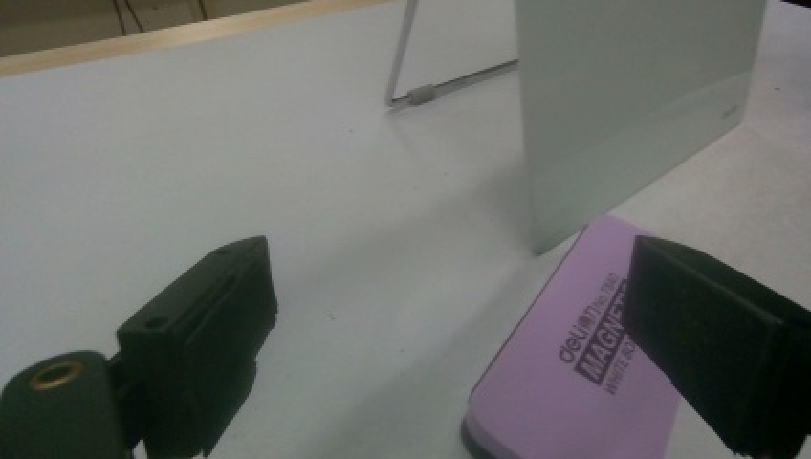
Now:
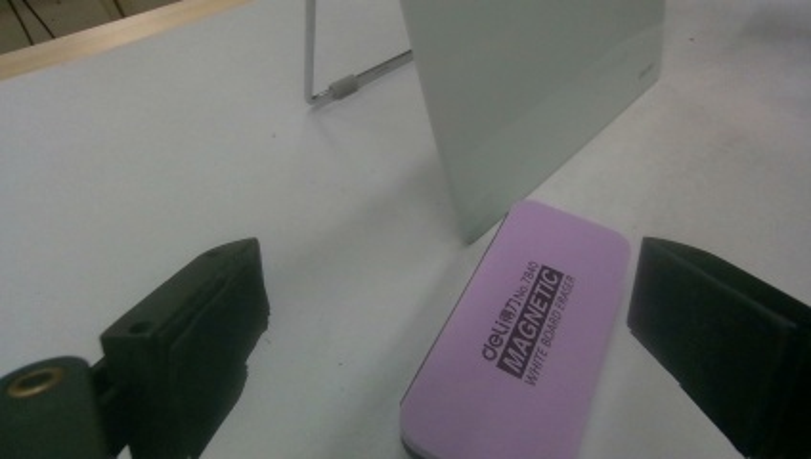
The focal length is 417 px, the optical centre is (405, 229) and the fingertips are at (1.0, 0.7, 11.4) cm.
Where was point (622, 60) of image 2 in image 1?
[709, 97]
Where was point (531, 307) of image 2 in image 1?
[611, 317]
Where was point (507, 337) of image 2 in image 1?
[586, 343]
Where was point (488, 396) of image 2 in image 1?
[564, 398]
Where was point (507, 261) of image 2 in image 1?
[585, 270]
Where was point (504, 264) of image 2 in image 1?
[581, 273]
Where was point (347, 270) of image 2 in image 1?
[412, 266]
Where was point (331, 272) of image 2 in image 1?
[395, 266]
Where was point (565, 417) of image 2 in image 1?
[646, 432]
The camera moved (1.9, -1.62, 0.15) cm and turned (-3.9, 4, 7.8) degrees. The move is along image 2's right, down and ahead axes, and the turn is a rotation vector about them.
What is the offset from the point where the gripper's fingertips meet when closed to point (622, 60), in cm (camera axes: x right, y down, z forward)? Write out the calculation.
Match in image 1: (709, 97)
Lens distortion: small
With the camera's turn undone = (709, 97) rotated by (3.9, -4, -7.8) degrees = (652, 34)
Shift in x = 652 - 622 = 30 px
Pixels from centre = 652 - 405 = 247 px
Depth = (focal length * move right - pixels from centre * move ahead) / shift = (417 * 1.9 - 247 * 0.15) / 30 = (792.3 - 37.05) / 30 = 755.25 / 30 = 25.2 cm
Right of the camera: about 13.2 cm
Down from the camera: about -10.4 cm
From the fingertips = (right, down, depth) - fingertips = (13.2, -10.4, 25.2) - (1.0, 0.7, 11.4) = (12.2, -11.1, 13.8) cm
Between the fingers? no
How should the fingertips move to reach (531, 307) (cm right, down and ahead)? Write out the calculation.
Match in image 1: (611, 317)
Lens distortion: small
With the camera's turn undone = (611, 317) rotated by (3.9, -4, -7.8) degrees = (582, 260)
Shift in x = 582 - 531 = 51 px
Pixels from centre = 582 - 405 = 177 px
Depth = (focal length * move right - pixels from centre * move ahead) / shift = (417 * 1.9 - 177 * 0.15) / 51 = (792.3 - 26.55) / 51 = 765.75 / 51 = 15.0 cm
Right of the camera = (x - centre x) * depth / focal length = (531 - 405) * 15.0 / 417 = 4.5 cm
Down from the camera = (y - centre y) * depth / focal length = (307 - 229) * 15.0 / 417 = 2.8 cm
From the fingertips = (right, down, depth) - fingertips = (4.5, 2.8, 15.0) - (1.0, 0.7, 11.4) = (3.5, 2.1, 3.6) cm
Between the fingers? no
